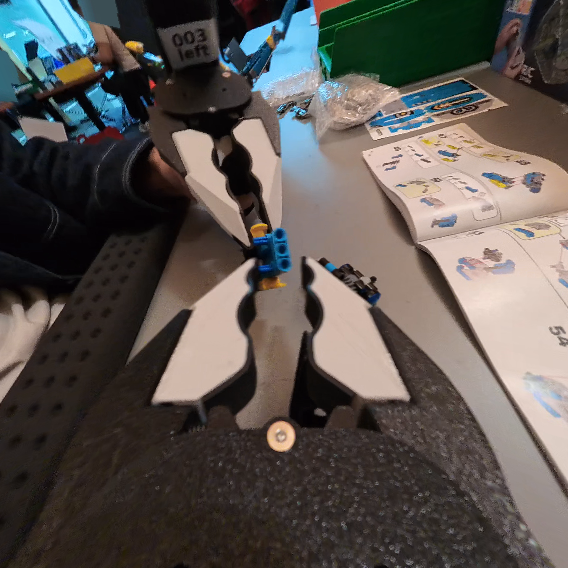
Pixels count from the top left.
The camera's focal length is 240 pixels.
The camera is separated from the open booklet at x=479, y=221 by 21 centimeters.
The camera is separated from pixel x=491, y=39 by 38 centimeters.
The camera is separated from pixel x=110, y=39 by 233 centimeters.
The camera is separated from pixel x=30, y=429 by 18 centimeters.
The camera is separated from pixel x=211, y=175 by 16 centimeters.
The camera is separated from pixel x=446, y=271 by 18 centimeters.
